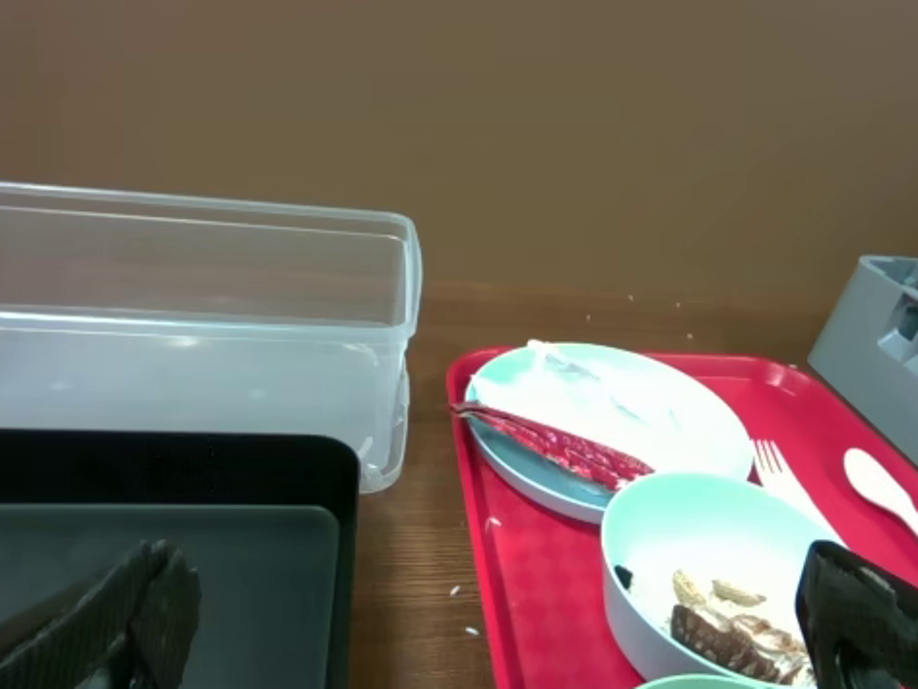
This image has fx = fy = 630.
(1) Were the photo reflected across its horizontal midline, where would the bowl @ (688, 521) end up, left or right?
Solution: right
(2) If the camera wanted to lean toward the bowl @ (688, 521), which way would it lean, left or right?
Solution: right
